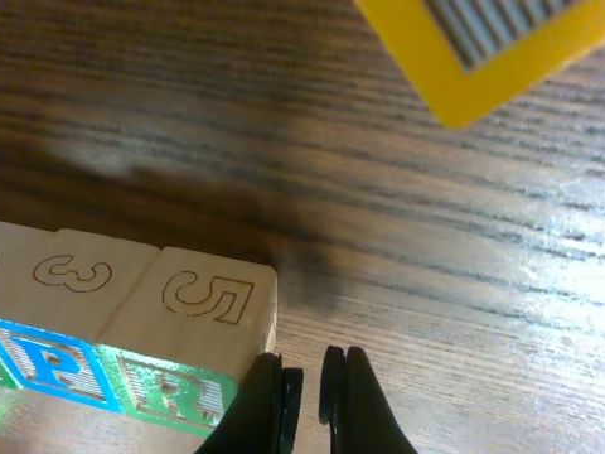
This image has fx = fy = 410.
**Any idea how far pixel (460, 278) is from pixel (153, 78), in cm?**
7.5cm

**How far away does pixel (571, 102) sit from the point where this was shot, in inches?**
2.6in

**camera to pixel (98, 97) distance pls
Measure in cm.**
8.1cm

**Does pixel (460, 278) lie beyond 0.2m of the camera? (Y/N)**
N

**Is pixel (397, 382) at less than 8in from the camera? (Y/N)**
Y

